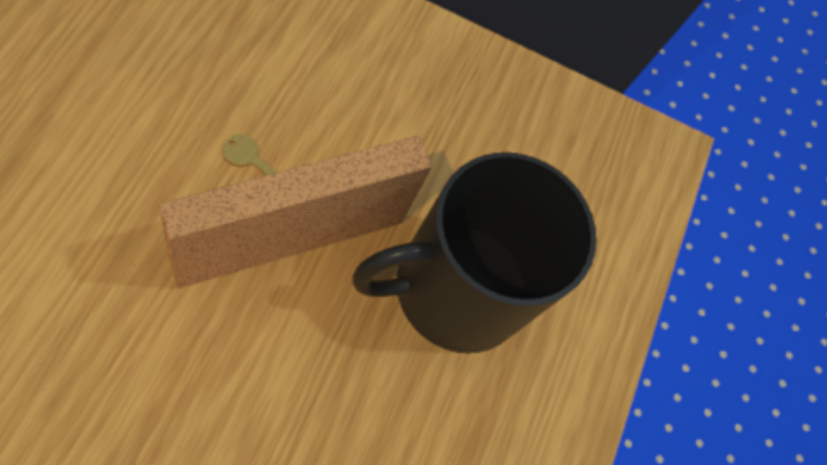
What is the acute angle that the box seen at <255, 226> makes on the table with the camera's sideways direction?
22 deg
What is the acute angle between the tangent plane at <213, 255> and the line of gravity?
0 deg
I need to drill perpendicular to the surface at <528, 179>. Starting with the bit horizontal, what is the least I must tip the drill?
0 deg
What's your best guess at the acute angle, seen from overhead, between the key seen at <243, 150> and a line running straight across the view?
20 deg
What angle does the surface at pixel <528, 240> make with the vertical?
0 deg
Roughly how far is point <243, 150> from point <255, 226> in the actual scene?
10cm
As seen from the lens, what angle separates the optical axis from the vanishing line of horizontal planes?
64 deg
